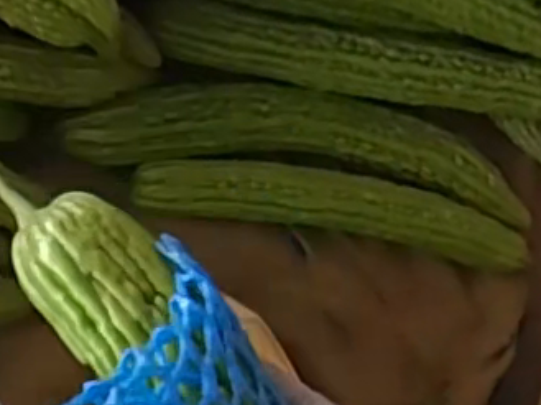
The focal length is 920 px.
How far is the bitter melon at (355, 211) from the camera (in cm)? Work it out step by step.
Edge pixels: (136, 171), (524, 240)
Actual size ≈ 28.5 cm
Apparent size = √((524 - 136)² + (240 - 171)²) = 394 px
Depth = focal length × actual size / apparent size = 920 × 28.5 / 394 = 66.5 cm
